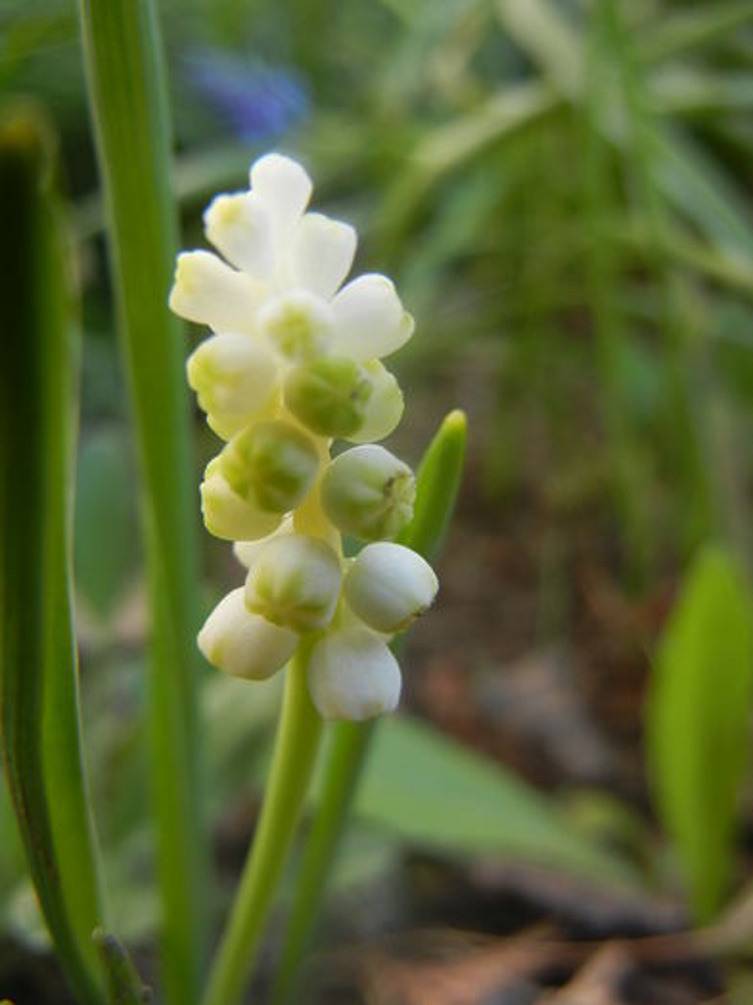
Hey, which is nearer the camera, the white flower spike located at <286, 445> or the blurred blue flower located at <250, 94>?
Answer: the white flower spike
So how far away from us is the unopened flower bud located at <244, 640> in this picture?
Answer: about 3.1 inches
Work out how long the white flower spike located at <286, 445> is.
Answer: about 1.0 inches
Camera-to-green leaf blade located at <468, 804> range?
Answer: about 6.0 inches
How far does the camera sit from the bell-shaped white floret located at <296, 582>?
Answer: about 3.0 inches
